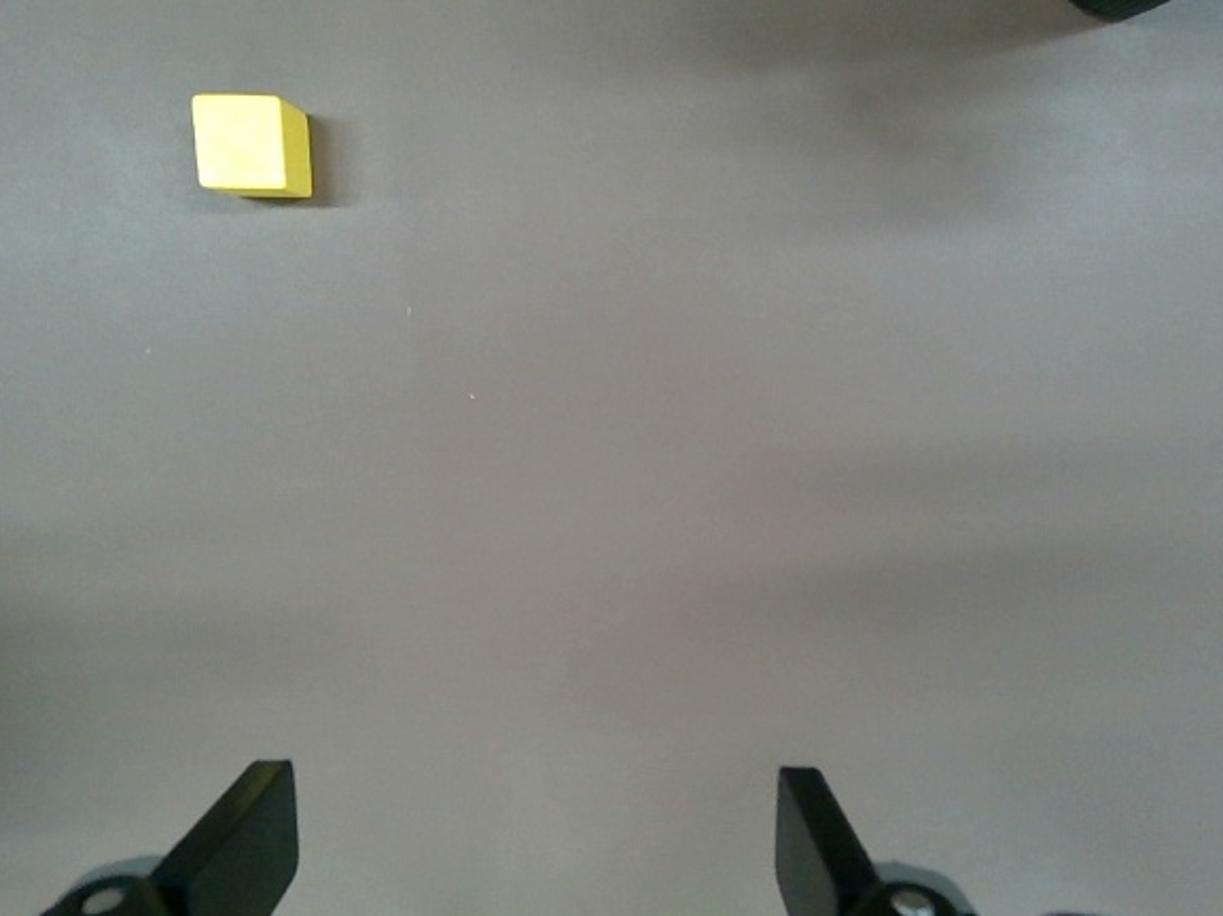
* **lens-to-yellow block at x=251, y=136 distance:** 45.5 centimetres
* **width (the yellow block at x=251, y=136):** 6.1 centimetres
